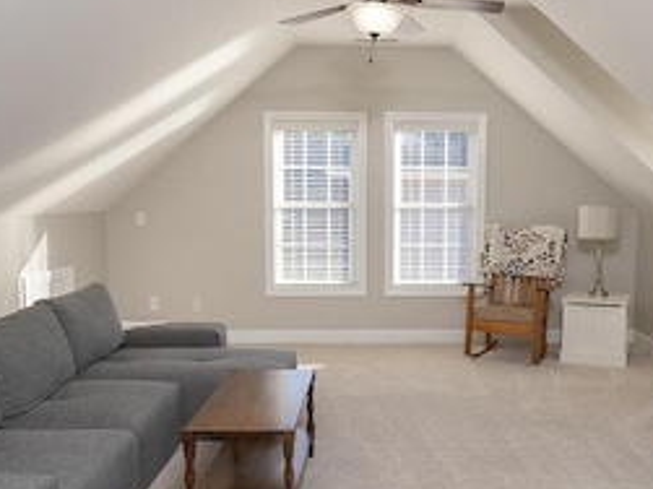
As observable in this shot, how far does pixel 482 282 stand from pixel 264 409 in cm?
397

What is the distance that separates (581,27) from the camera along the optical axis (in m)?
3.97

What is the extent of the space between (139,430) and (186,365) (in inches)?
40.0

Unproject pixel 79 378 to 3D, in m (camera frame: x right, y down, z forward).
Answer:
(-1.38, 0.77, 4.52)

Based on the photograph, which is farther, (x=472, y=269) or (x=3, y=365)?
(x=472, y=269)

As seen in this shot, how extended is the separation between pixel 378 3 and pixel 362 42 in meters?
3.44

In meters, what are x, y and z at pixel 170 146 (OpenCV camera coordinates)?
(-1.34, -0.84, 7.09)

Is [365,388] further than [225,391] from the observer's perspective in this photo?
Yes

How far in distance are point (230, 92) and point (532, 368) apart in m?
3.48

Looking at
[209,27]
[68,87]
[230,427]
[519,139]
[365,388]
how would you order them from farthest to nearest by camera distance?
[519,139] > [365,388] > [209,27] > [68,87] > [230,427]

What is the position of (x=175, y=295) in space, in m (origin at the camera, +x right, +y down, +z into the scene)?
(-1.39, 0.50, 7.48)

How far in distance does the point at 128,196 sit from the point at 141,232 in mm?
353

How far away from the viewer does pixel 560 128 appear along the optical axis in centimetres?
665

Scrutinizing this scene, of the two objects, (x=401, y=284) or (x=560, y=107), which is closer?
(x=560, y=107)

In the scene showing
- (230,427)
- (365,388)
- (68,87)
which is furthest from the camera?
(365,388)

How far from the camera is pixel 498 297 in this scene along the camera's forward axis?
6.86m

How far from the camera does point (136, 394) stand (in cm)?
405

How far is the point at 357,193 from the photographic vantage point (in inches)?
290

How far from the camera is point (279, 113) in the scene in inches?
288

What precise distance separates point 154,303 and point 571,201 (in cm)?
404

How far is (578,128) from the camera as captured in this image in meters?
6.16

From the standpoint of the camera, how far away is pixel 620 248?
280 inches

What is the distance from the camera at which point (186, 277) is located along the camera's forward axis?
7.45 m
